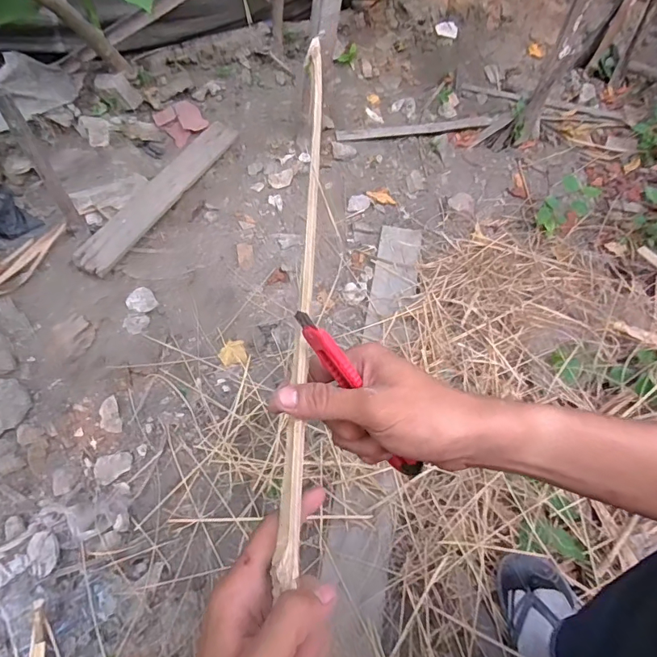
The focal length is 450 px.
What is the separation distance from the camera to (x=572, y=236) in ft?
3.905

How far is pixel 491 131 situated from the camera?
4.393 ft

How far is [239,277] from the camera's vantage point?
3.546 feet

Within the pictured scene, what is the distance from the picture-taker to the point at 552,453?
274 millimetres

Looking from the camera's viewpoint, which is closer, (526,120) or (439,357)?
(439,357)

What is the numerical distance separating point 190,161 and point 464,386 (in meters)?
0.915

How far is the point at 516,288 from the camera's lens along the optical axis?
3.373 ft

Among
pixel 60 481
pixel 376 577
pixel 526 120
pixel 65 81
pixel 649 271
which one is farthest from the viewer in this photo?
pixel 526 120

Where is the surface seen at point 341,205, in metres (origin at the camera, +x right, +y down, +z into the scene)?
(0.034, -0.332, 1.226)

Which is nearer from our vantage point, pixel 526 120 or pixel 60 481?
pixel 60 481

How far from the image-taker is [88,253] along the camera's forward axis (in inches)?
40.81

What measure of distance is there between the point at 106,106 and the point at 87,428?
0.863 metres

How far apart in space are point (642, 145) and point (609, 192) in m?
0.195

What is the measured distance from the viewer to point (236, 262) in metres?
1.099

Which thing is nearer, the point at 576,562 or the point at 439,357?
the point at 576,562

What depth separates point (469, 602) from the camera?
71.4cm

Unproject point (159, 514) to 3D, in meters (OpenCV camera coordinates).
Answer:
(-0.304, 0.335, 0.816)

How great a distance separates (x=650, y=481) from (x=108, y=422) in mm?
899

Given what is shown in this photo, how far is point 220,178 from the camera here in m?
1.222

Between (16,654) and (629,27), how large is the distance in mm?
2176

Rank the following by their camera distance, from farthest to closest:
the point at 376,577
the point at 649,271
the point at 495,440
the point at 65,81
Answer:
the point at 65,81, the point at 649,271, the point at 376,577, the point at 495,440

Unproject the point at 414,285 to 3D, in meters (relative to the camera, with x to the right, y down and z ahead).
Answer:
(0.205, -0.103, 1.083)

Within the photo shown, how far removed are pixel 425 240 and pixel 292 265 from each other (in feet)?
1.155
